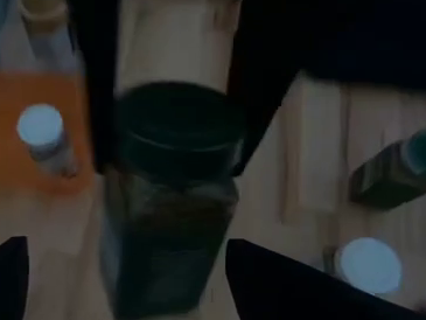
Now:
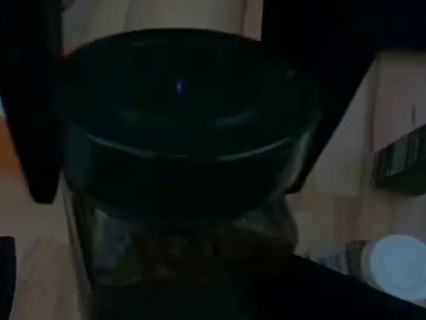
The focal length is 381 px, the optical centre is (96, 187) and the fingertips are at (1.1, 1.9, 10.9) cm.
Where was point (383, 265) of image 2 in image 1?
[352, 265]
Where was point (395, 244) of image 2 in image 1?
[361, 246]
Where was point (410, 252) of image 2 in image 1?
[374, 254]
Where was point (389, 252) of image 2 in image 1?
[356, 253]
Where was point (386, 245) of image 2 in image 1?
[354, 247]
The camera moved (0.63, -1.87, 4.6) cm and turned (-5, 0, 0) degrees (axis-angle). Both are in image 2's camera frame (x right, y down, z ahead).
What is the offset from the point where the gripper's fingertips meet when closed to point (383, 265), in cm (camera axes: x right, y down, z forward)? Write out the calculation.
Same point in image 1: (352, 265)
Lens distortion: small
Without the rotation = (352, 265) rotated by (5, 0, 0) degrees = (348, 231)
Disparity in x = 348 - 383 = -35 px
Pixels from centre = 348 - 96 = 252 px
Depth = (focal length · move right - pixels from centre · move ahead) / disparity = (381 · 0.63 - 252 · 4.6) / (-35) = (240.03 - 1159.2) / (-35) = -919.17 / (-35) = 26.3 cm
Right of the camera ≈ 20.0 cm
Down from the camera ≈ 5.5 cm
From the fingertips = (right, down, depth) - fingertips = (20.0, 5.5, 26.3) - (1.1, 1.9, 10.9) = (18.9, 3.6, 15.4) cm
Between the fingers? no
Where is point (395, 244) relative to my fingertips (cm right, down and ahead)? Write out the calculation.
Same point in image 1: (361, 246)
Lens distortion: small
Without the rotation = (361, 246) rotated by (5, 0, 0) degrees = (358, 212)
Disparity in x = 358 - 395 = -37 px
Pixels from centre = 358 - 96 = 262 px
Depth = (focal length · move right - pixels from centre · move ahead) / disparity = (381 · 0.63 - 262 · 4.6) / (-37) = (240.03 - 1205.2) / (-37) = -965.17 / (-37) = 26.1 cm
Right of the camera ≈ 20.7 cm
Down from the camera ≈ 4.0 cm
From the fingertips = (right, down, depth) - fingertips = (20.7, 4.0, 26.1) - (1.1, 1.9, 10.9) = (19.6, 2.1, 15.2) cm
Between the fingers? no
